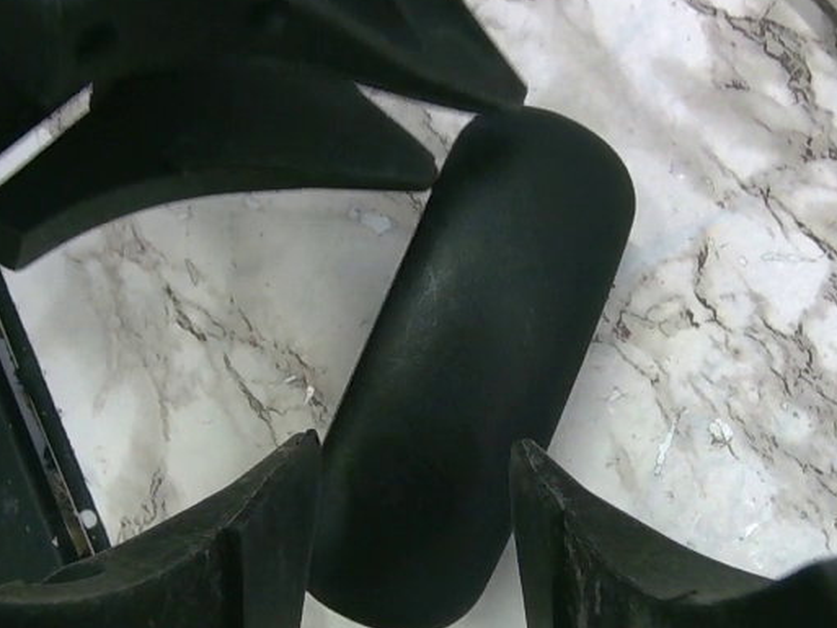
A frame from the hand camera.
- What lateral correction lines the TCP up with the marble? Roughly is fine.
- 110 mm right.
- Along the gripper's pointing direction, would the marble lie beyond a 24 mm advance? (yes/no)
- Yes.
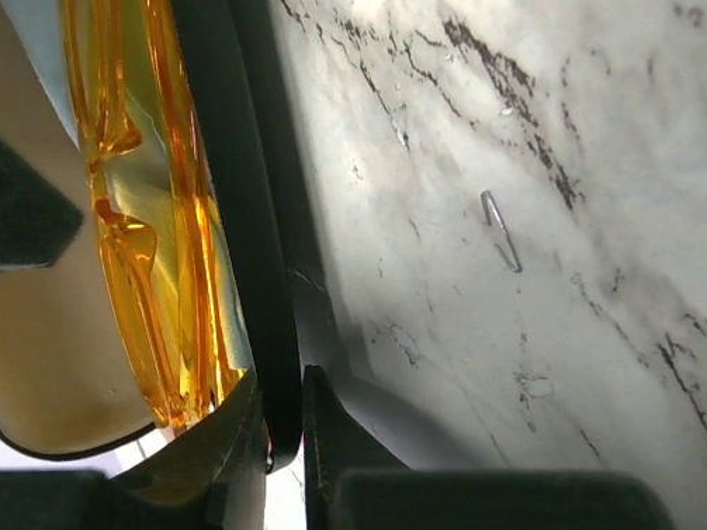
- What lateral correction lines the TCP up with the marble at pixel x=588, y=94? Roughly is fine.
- 38 mm right.
